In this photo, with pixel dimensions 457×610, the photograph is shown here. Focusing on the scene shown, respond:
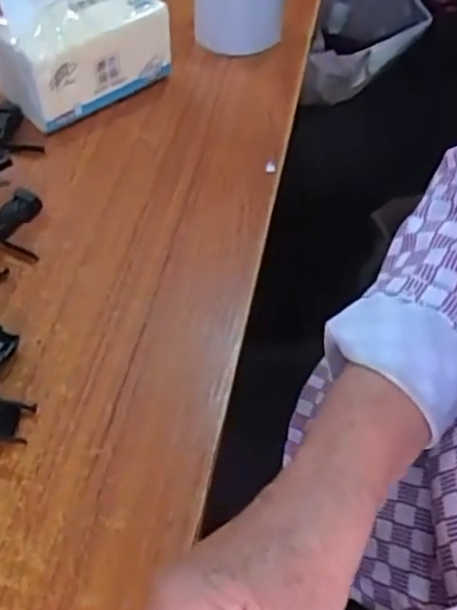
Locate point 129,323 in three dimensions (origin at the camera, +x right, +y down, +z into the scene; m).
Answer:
(-0.065, 0.012, 0.410)

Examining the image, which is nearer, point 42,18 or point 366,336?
point 366,336

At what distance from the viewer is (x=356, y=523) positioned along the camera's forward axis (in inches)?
9.68

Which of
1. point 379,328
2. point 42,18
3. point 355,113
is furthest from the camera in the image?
point 355,113

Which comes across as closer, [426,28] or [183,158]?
[183,158]

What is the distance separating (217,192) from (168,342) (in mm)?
150

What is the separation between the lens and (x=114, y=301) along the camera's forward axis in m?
0.423

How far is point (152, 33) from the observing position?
1.751ft

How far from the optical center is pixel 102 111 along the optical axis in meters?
0.543

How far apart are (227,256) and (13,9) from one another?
26.8 centimetres

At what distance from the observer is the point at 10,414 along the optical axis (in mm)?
357

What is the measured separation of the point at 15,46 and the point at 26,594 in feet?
1.303

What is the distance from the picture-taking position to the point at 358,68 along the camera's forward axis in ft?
2.655

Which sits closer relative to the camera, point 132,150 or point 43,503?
point 43,503

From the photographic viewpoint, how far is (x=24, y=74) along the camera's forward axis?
49.9 cm

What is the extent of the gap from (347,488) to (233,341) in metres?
0.168

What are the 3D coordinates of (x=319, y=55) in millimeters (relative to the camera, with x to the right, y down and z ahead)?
(109, -305, 794)

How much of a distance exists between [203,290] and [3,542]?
0.200 m

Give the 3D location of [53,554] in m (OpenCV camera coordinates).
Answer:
(-0.090, 0.128, 0.319)

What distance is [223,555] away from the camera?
0.242 meters

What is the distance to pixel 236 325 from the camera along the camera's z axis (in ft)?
1.357

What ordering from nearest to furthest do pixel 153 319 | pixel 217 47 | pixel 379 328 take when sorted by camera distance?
pixel 379 328 < pixel 153 319 < pixel 217 47

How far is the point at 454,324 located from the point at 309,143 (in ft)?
1.666
